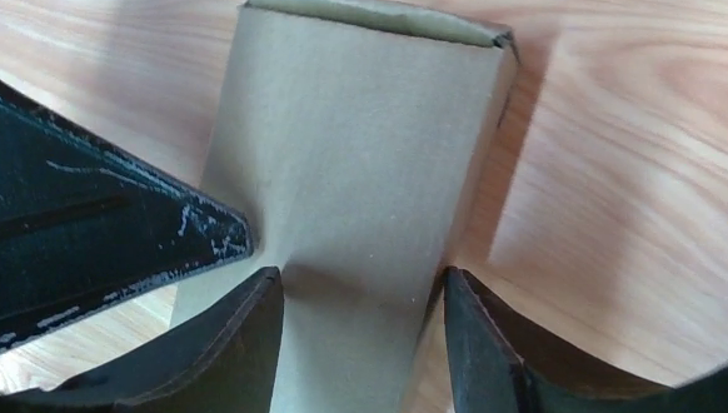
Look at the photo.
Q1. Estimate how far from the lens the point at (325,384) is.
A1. Roughly 147 mm from the viewpoint.

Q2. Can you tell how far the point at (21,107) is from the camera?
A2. The point at (21,107) sits about 112 mm away.

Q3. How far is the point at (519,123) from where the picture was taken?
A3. It's about 152 mm away.

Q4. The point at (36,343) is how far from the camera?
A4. That's 242 mm.

